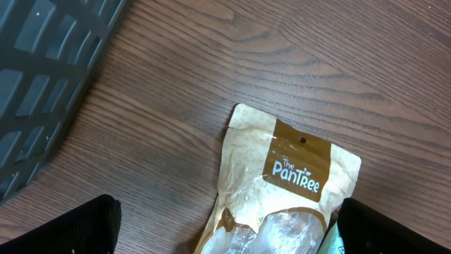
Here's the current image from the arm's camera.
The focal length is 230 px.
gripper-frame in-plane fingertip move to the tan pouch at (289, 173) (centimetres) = 6 to the right, 6 down
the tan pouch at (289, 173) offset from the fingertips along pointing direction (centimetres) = 10
